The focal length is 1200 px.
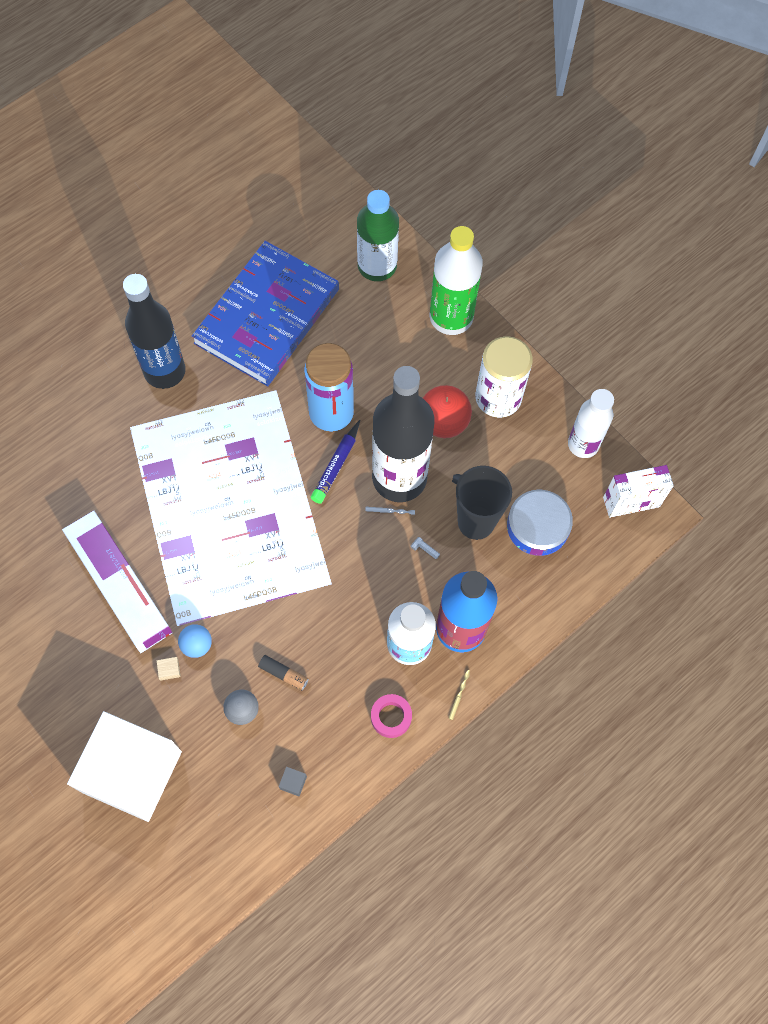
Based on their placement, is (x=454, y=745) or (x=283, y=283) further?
(x=454, y=745)

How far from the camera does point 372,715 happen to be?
1515mm

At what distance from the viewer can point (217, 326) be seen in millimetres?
1701

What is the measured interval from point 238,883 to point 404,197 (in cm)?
169.0

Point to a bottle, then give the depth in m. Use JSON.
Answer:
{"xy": [455, 283], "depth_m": 1.596}

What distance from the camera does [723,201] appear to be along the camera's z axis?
2682 millimetres

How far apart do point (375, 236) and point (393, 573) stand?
46.4 centimetres

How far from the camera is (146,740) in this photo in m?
1.43

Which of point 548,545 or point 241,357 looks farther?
point 241,357

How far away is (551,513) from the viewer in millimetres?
1596

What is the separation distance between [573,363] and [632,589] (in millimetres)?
506

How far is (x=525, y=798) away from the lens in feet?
7.28

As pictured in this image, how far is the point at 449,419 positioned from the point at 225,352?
33.5 cm

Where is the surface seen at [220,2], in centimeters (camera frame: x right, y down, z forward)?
(-39.0, -121.5, 285.8)

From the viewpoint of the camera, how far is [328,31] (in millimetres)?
2832

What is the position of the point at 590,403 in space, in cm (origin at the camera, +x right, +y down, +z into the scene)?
(26.6, -14.0, 154.3)

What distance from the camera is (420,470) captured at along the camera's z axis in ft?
5.09

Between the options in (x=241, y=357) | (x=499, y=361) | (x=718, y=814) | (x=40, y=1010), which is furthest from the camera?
(x=718, y=814)
